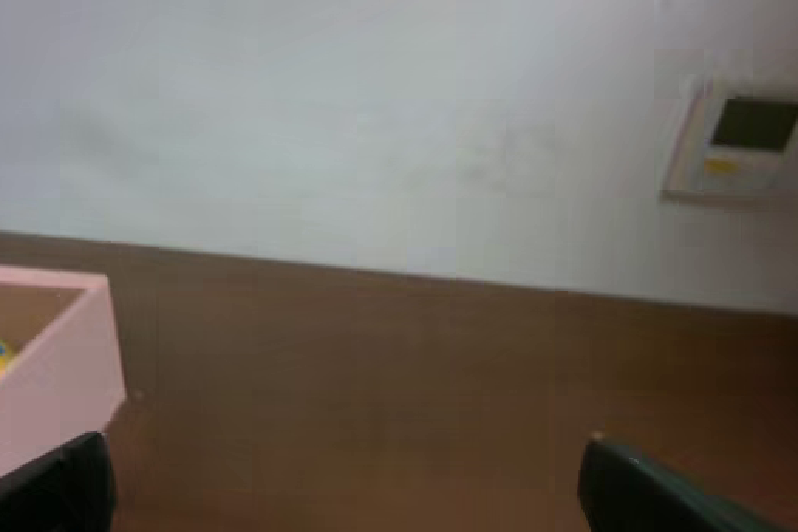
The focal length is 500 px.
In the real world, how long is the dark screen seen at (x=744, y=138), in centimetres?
7.8 centimetres
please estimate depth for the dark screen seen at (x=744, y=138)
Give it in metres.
0.532 metres
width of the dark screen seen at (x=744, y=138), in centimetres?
5.1 centimetres
